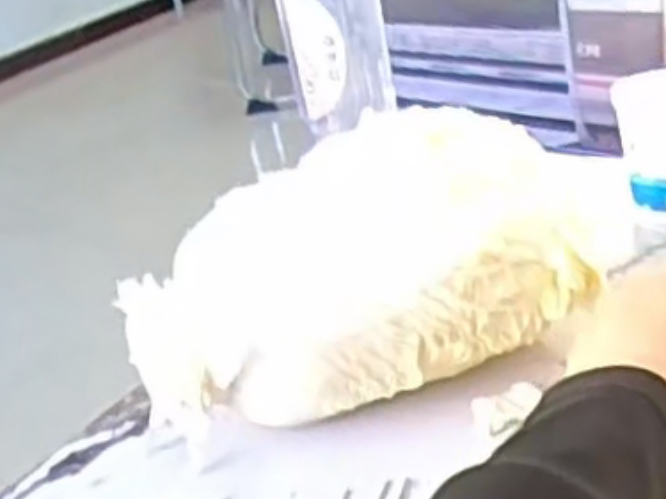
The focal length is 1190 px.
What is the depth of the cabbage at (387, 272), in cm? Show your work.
Endpoints: (130, 362), (584, 200)
True size ≈ 26.0 cm
Size in pixels = √((584 − 130)² + (362 − 200)²) = 482 px
Depth = focal length × true size ÷ size in pixels = 1190 × 26.0 ÷ 482 = 64.2 cm
